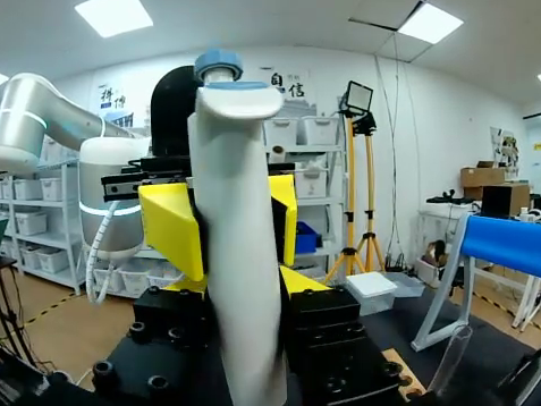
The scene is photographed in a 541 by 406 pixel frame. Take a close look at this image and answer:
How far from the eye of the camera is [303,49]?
2.282m

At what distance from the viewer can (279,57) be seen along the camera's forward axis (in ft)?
7.442

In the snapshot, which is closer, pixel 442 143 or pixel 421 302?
pixel 421 302

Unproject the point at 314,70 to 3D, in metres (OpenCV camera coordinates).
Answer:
(0.514, -1.430, 2.310)

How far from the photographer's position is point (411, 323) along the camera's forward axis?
44.2 centimetres

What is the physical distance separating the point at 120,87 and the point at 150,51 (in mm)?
552

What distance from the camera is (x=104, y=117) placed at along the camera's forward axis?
214.4 centimetres

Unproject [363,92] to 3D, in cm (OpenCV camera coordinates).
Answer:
(74.3, -83.7, 162.0)

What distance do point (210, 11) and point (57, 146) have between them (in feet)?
6.571

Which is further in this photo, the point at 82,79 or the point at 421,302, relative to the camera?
the point at 82,79

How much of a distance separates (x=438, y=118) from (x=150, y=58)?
3.726 meters

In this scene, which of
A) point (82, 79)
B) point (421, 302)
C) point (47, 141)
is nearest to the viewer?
point (421, 302)

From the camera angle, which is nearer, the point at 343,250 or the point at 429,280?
the point at 343,250

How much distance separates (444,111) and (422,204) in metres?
1.357

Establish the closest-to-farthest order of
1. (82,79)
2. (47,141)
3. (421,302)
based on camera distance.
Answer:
(421,302), (47,141), (82,79)

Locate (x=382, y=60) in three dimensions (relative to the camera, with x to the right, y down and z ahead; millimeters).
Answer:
(1456, -1722, 2366)

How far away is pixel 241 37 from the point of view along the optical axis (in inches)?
81.46

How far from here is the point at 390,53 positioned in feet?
7.445

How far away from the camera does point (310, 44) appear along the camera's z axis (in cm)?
224.4

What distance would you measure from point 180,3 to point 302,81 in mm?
1470

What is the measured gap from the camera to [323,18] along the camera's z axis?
1.736 meters

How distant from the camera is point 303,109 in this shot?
7.617 ft

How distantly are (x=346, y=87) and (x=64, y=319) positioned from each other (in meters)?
3.606
